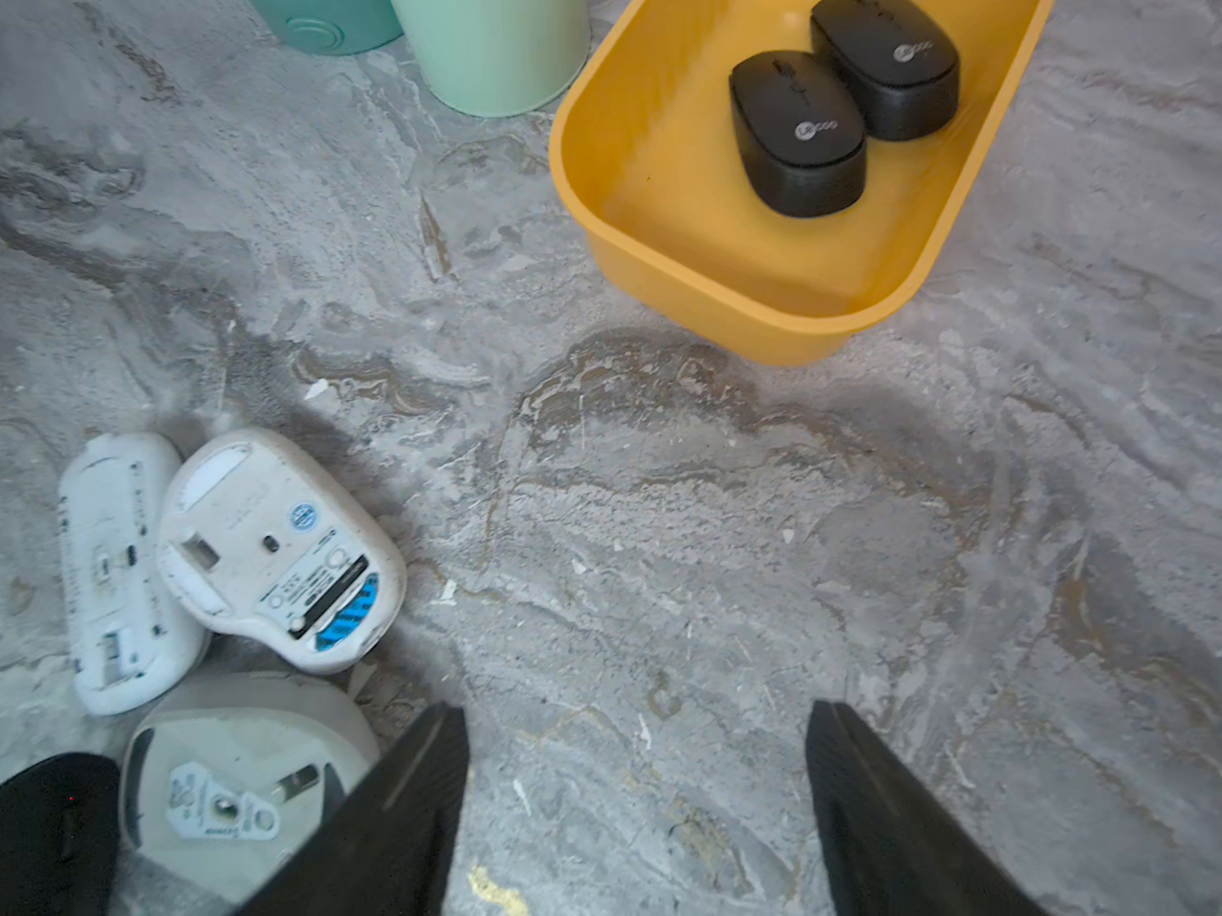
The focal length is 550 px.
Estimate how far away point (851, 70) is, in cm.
28.2
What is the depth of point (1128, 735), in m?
0.222
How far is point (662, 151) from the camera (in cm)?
30.2
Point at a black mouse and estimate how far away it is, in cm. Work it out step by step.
Position in the image: (796, 115)
Opposite edges: (784, 50), (816, 215)
Span in the image = √((816 − 784)² + (215 − 50)²) = 168 px
True span ≈ 9.0 cm
Distance = focal length × true span / span in the image = 550 × 9.0 / 168 = 29.5 cm
